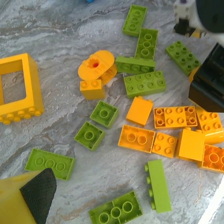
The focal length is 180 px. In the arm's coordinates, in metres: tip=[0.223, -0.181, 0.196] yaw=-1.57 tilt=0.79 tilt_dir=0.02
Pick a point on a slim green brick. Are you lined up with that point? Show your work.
Slim green brick: pixel (158, 186)
Spot straight below the gripper: (144, 179)
Error right in the image ≈ 0.019 m
Error up in the image ≈ -0.008 m
Image right, in the arm's axes = (cos(yaw), sin(yaw)) = (cos(-1.57), sin(-1.57)) = (0.001, -1.000)
Image up, in the arm's axes = (-sin(yaw), cos(yaw)) = (1.000, 0.001)
Move = error right × image right + error up × image up = 0.019 × (0.001, -1.000) + (-0.008) × (1.000, 0.001) = (-0.008, -0.019) m
Goal = tip + move = (0.223, -0.181) + (-0.008, -0.019) = (0.215, -0.200) m
Distance to move = √((-0.008)² + (-0.019)²) = 0.021 m
Lined up (within 0.02 m)? 0.021 ≥ 0.02, so no
